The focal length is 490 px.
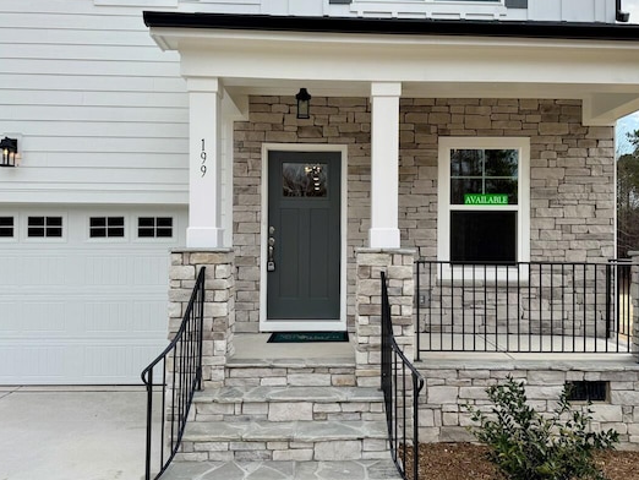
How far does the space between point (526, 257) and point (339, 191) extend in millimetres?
2306

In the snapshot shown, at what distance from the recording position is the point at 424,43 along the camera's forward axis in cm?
407

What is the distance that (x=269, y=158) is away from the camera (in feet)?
18.7

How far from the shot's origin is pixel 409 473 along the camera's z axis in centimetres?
371

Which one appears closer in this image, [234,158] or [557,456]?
[557,456]

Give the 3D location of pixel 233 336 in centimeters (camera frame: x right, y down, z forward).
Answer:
(-86, 97, 497)

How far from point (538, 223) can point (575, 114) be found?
1.38m

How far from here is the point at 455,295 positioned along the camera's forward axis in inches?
221

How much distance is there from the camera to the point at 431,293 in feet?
17.7

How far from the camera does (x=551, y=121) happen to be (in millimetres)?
5589

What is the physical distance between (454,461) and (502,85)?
3.30 meters

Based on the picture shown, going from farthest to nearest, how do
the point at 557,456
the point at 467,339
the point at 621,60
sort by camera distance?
the point at 467,339, the point at 621,60, the point at 557,456

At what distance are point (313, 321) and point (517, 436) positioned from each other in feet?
9.02

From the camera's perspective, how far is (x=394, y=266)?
4.14 meters

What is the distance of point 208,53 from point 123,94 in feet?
6.42

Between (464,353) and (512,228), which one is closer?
(464,353)

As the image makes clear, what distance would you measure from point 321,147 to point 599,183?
130 inches

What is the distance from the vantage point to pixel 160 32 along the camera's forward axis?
399cm

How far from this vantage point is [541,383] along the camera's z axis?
429cm

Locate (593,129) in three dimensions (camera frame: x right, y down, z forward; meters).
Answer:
(3.24, -1.31, 5.56)

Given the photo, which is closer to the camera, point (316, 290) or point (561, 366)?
point (561, 366)

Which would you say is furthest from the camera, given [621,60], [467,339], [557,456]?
[467,339]

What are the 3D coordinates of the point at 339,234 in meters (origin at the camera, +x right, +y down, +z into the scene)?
(0.24, -0.07, 5.68)
